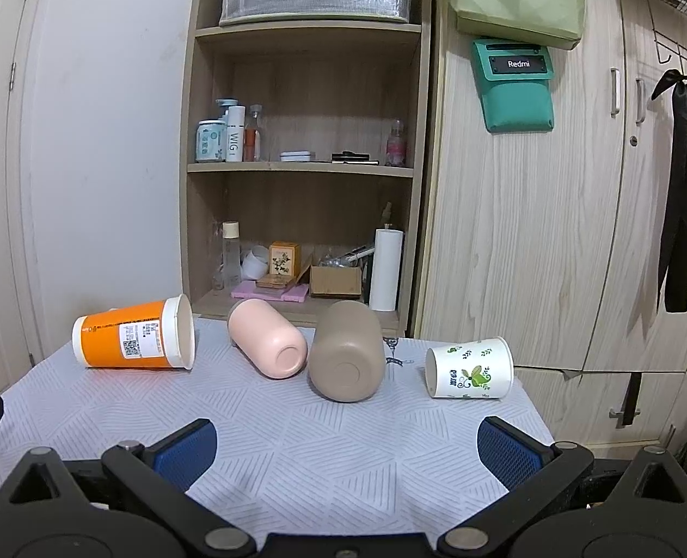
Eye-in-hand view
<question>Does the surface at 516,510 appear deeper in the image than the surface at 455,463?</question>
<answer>nope</answer>
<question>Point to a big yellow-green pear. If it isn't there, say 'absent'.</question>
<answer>absent</answer>
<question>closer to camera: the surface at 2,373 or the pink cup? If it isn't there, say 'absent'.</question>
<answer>the pink cup</answer>
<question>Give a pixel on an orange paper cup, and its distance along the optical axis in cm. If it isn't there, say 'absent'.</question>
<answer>135,341, 38 centimeters</answer>
